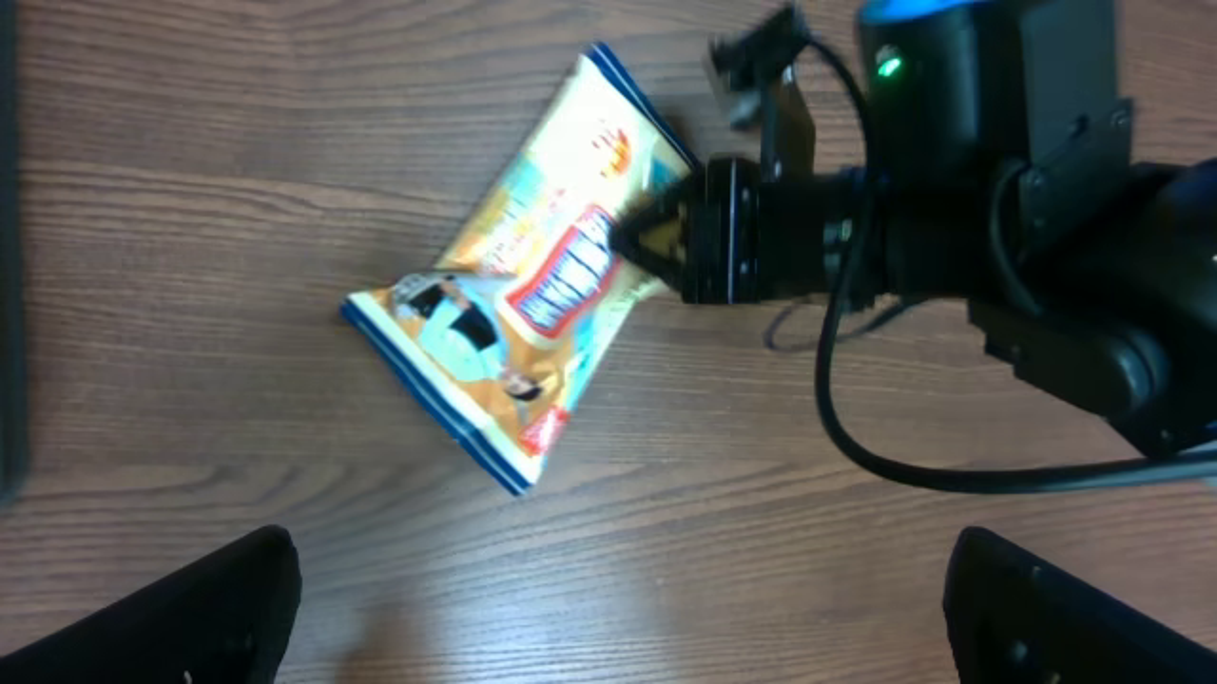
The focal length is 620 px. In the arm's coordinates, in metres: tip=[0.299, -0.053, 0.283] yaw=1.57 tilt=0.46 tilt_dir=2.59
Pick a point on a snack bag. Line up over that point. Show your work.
Snack bag: at (491, 329)
Where the gripper would land: (491, 374)
Offset right in the picture ~ 0.000 m
Offset up in the picture ~ 0.025 m
Picture right, in the arm's axes = (cos(yaw), sin(yaw)) = (cos(1.57), sin(1.57)) = (0.001, 1.000)
Picture up, in the arm's axes = (-sin(yaw), cos(yaw)) = (-1.000, 0.001)
Move = offset right * picture right + offset up * picture up = 0.000 * (0.001, 1.000) + 0.025 * (-1.000, 0.001) = (-0.025, 0.000) m
Target = tip + move = (0.299, -0.053) + (-0.025, 0.000) = (0.274, -0.053) m
Distance to move = sqrt((-0.025)**2 + 0.000**2) = 0.025 m
Lined up already (within 0.02 m)? 0.025 >= 0.02, so no
